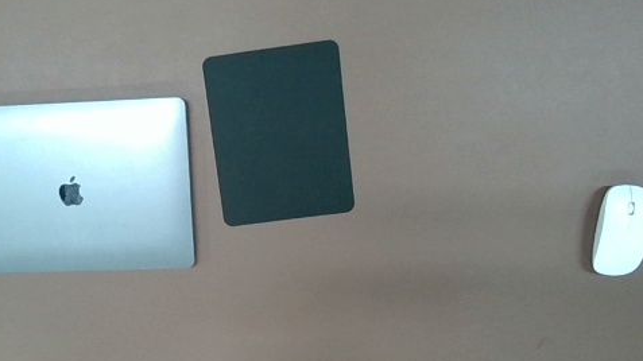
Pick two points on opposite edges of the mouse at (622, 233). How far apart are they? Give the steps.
Real span ≈ 11.2 cm
Edges: (615, 275), (631, 184)
Span in pixels = sqrt((631 - 615)^2 + (275 - 184)^2) = 92 px
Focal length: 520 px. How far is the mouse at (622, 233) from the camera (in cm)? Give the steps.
Depth = focal length * real span / span in pixels = 520 * 11.2 / 92 = 63.3 cm
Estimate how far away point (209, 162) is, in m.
0.65
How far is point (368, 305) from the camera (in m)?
0.67
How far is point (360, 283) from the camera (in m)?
0.67
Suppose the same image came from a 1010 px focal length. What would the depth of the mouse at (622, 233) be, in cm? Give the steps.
Depth = focal length * real span / span in pixels = 1010 * 11.2 / 92 = 123.0 cm
